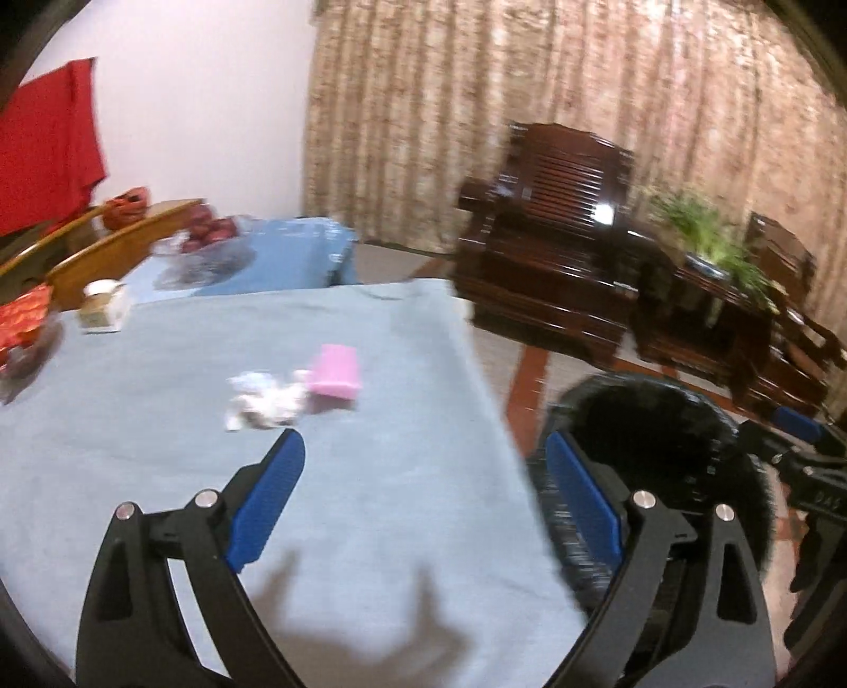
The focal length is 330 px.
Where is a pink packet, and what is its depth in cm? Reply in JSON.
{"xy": [336, 371], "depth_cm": 31.4}
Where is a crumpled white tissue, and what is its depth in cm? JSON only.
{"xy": [265, 405], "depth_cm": 26.8}
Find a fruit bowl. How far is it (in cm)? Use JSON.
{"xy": [207, 238], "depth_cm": 54.7}
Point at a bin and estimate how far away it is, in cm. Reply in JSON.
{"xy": [662, 418], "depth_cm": 35.3}
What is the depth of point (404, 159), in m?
1.968
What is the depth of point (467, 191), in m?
1.188
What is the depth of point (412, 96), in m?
1.707
